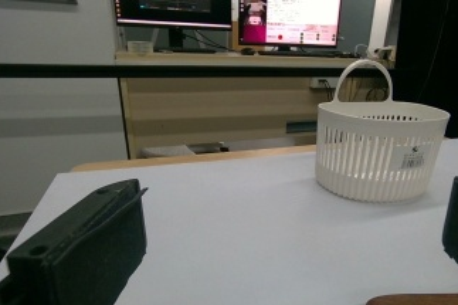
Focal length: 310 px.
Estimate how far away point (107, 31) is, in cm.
119.3
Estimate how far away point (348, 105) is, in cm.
42.0
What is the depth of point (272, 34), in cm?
176.5
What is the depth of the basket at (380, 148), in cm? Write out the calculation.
Real span ~ 14.5 cm
Edge pixels: (318, 115), (436, 155)
Apparent span = sqrt((436 - 318)**2 + (155 - 115)**2) = 125 px
Distance from the camera = focal length * real span / apparent span = 310 * 14.5 / 125 = 36.0 cm
